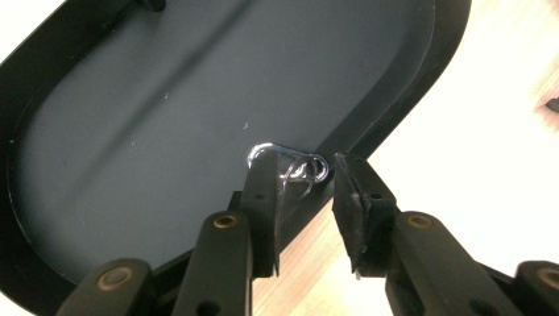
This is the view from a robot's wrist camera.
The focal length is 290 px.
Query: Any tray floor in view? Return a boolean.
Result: true
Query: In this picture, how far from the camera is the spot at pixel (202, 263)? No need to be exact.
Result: 58 millimetres
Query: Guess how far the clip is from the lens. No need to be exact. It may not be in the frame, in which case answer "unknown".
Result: 171 millimetres
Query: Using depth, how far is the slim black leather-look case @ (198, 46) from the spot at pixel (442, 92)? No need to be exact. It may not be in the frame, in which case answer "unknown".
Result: unknown
